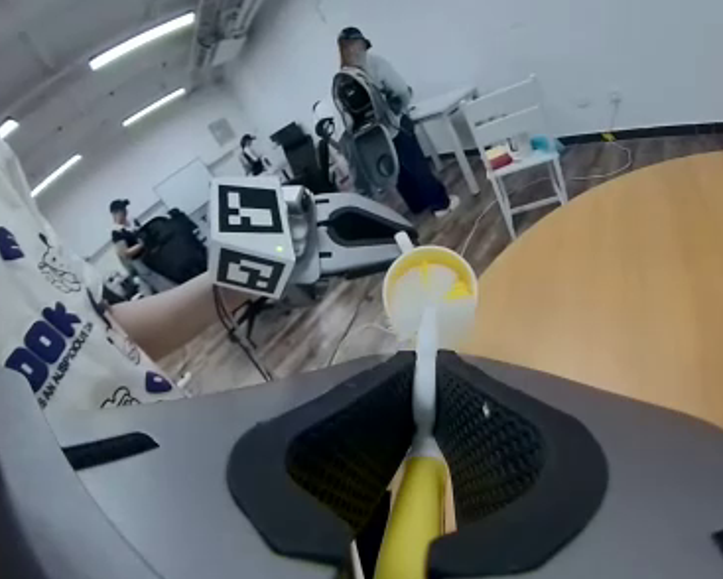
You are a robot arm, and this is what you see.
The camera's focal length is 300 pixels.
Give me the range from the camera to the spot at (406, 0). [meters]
1.786 m

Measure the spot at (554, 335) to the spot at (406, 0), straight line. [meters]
2.905 m

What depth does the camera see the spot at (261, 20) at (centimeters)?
325.6 cm

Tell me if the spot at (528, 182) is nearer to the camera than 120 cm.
no

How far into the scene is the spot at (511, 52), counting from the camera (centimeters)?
156.6 cm

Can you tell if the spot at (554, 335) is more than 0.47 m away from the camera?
no

